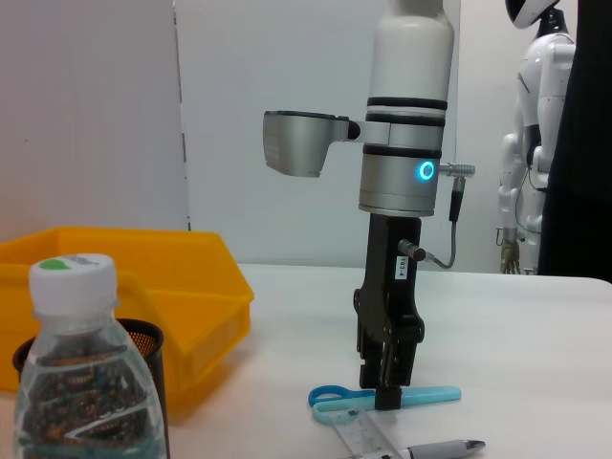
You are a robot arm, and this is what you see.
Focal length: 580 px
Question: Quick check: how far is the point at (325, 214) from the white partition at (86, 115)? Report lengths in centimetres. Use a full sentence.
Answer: The white partition at (86, 115) lies at a distance from the point at (325, 214) of about 36.5 centimeters.

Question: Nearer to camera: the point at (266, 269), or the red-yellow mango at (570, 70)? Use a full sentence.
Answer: This image doesn't seem to have a red-yellow mango in it.

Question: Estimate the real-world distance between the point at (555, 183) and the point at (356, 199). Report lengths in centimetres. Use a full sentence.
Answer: The Euclidean distance from the point at (555, 183) to the point at (356, 199) measures 42.1 centimeters.

